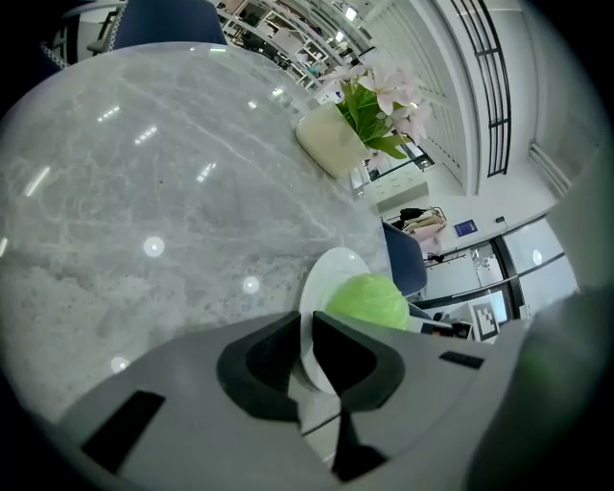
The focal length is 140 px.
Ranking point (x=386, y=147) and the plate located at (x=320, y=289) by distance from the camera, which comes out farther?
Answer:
Point (x=386, y=147).
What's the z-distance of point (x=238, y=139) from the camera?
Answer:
Depth: 11.7 cm.
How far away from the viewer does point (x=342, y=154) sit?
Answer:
Roughly 20.1 cm from the viewpoint.
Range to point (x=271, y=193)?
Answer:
Looks like 12.9 cm.
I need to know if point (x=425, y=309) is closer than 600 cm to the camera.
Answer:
Yes
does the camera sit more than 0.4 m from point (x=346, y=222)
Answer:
No
